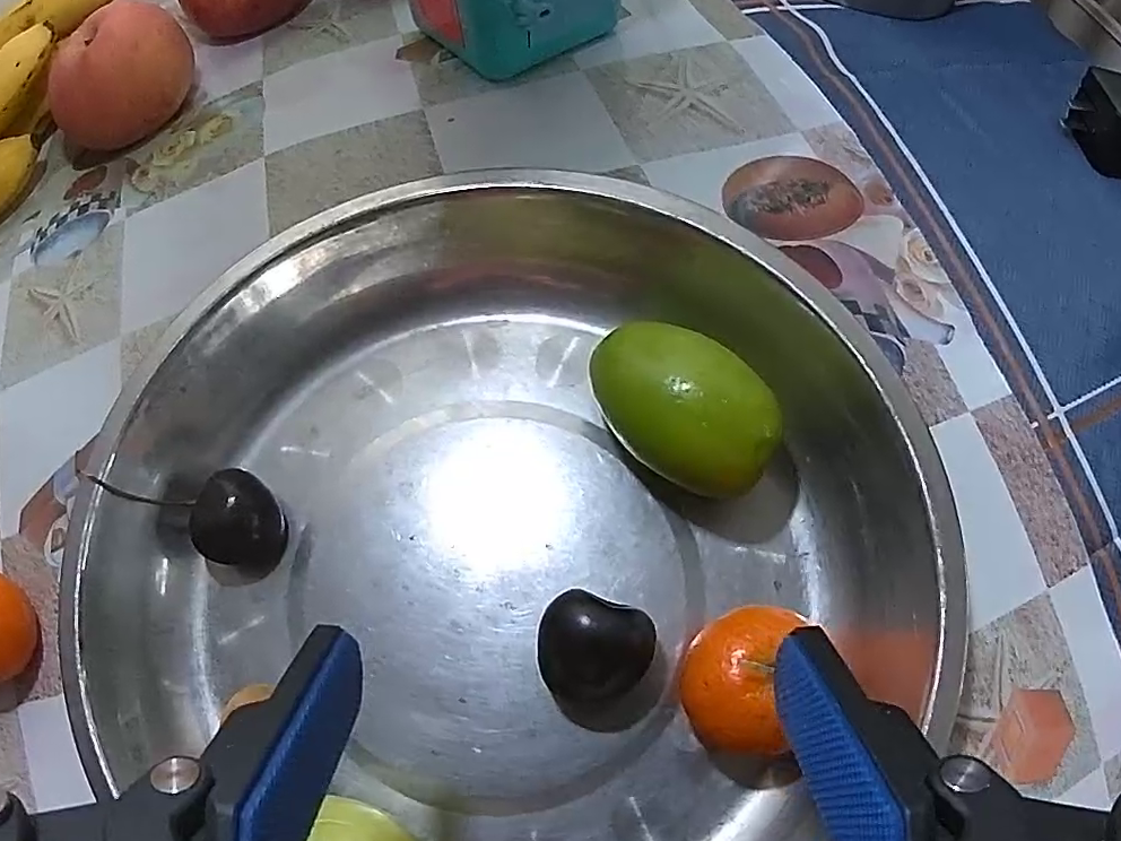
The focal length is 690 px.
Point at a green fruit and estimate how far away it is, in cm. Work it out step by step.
Location: (686, 409)
Edges: (604, 336), (764, 473)
Apparent size = √((764 − 604)² + (473 − 336)²) = 211 px
Real size ≈ 5.5 cm
Depth = focal length × real size ÷ apparent size = 690 × 5.5 ÷ 211 = 18.0 cm
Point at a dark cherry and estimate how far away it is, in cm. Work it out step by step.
Location: (596, 658)
Edges: (538, 633), (647, 671)
Apparent size = √((647 − 538)² + (671 − 633)²) = 115 px
Real size ≈ 2.8 cm
Depth = focal length × real size ÷ apparent size = 690 × 2.8 ÷ 115 = 16.8 cm
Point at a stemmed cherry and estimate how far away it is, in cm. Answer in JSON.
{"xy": [240, 517], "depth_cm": 17.8}
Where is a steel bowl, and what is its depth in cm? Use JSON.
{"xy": [522, 185], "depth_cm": 19.2}
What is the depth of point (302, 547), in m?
0.192
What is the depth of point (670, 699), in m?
0.174
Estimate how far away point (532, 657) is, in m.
0.180
